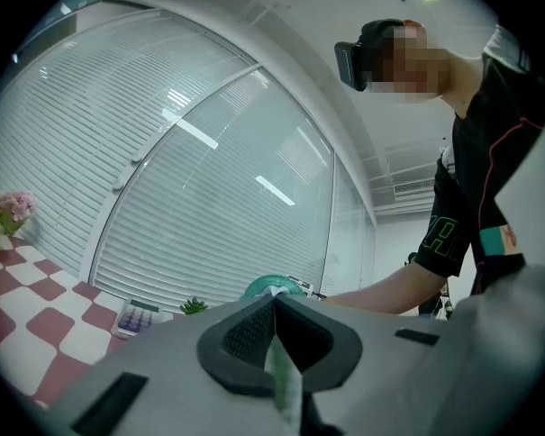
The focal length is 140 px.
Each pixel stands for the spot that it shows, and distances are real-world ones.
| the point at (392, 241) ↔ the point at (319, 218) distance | 2.531m |
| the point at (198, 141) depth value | 0.440m |
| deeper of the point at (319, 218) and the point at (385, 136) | The point at (385, 136) |
